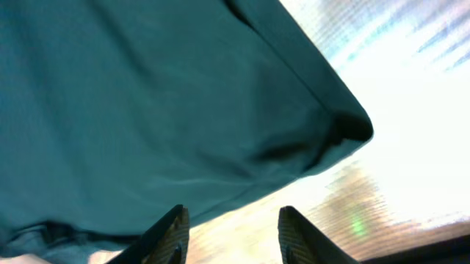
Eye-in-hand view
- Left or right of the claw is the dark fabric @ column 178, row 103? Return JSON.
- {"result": "left"}
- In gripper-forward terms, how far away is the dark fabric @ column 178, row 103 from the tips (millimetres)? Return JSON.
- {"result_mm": 99}
